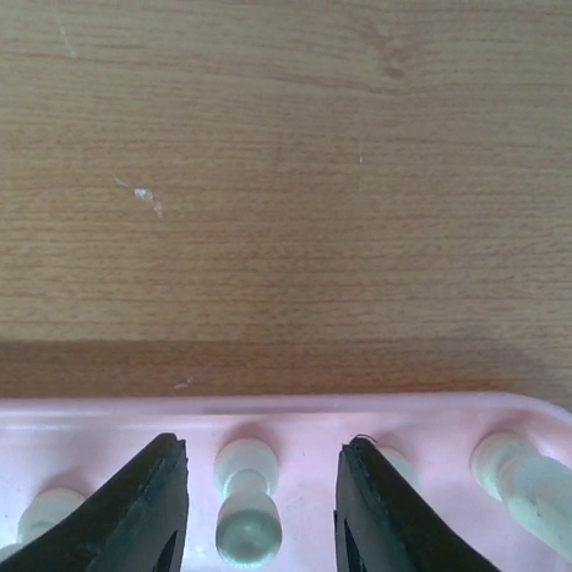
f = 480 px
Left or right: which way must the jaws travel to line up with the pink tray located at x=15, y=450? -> Left!
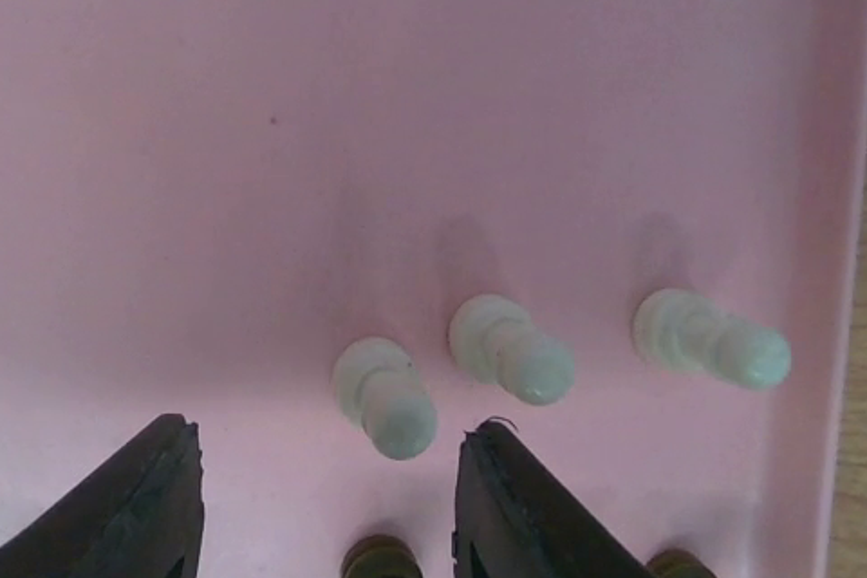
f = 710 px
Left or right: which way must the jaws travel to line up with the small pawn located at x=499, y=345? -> Right!
